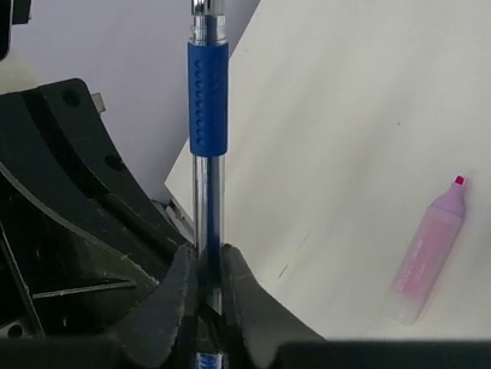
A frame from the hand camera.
Would you say the blue pen at (x=207, y=46) or the pink pen at (x=424, y=261) is farther from the camera? Tell me briefly. Answer: The farther one is the pink pen.
Jaw opening for the pink pen at (x=424, y=261) (centimetres)? Tell me briefly. Answer: About 2.3 cm, judging by the image.
longest dimension the pink pen at (x=424, y=261)
Answer in centimetres. Tell me briefly. Answer: 10.3 cm, roughly.
